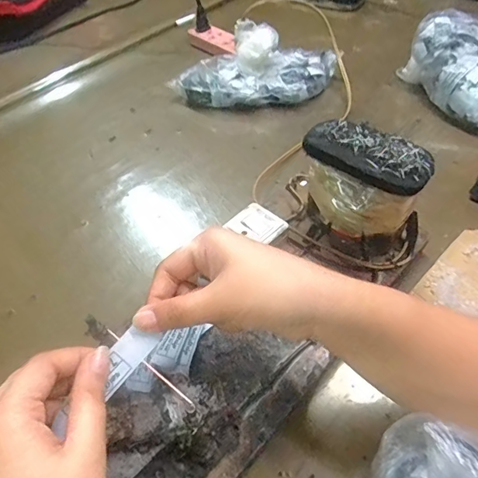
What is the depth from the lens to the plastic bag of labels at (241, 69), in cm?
59.9
